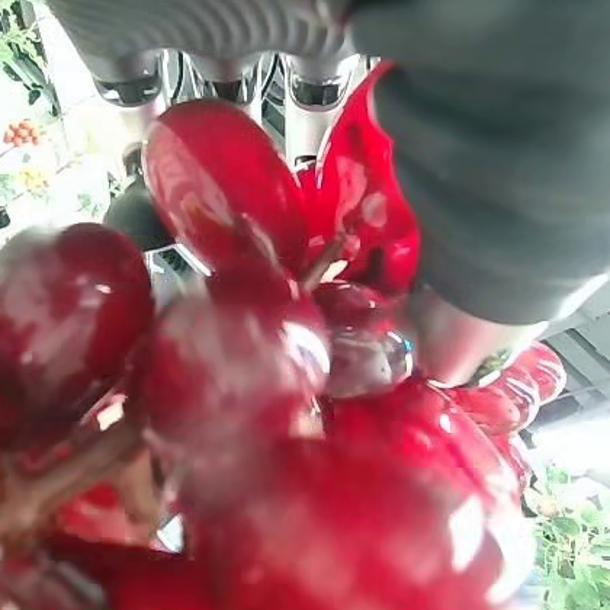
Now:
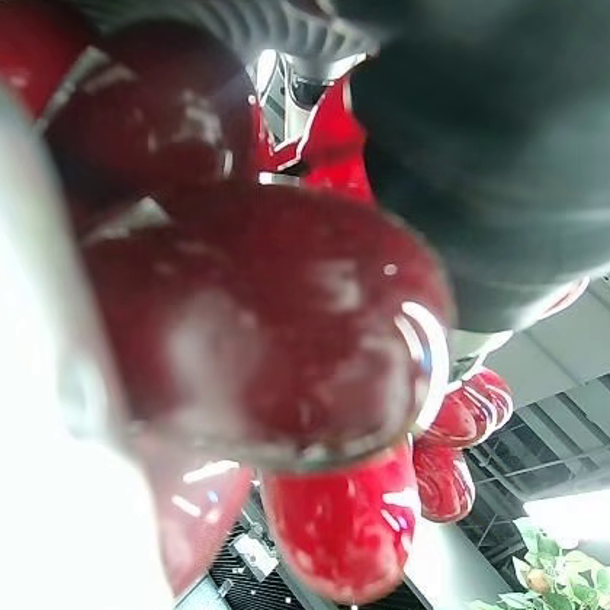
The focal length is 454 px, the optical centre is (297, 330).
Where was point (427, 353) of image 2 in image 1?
moved
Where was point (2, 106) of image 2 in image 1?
moved
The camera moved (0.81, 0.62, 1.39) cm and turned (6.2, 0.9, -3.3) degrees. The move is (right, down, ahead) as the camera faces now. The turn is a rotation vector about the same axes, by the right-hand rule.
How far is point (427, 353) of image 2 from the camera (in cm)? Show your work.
Same point in image 1: it moved, so can't triangulate
Depth ≈ 7.7 cm
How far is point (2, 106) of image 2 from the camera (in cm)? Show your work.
Same point in image 1: it moved, so can't triangulate
Depth ≈ 5.9 cm
